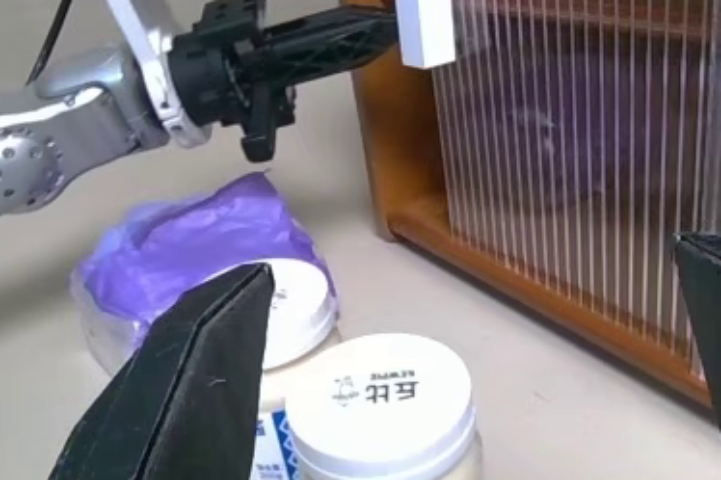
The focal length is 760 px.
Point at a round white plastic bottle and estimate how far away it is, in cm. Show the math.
Location: (380, 413)
Edge pixels: (299, 464), (476, 435)
Span in the image = √((476 - 299)² + (464 - 435)²) = 179 px
True span ≈ 4.7 cm
Depth = focal length × true span / span in the image = 760 × 4.7 / 179 = 20.0 cm
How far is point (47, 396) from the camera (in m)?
0.37
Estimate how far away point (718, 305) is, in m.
0.09
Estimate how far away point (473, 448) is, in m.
0.20
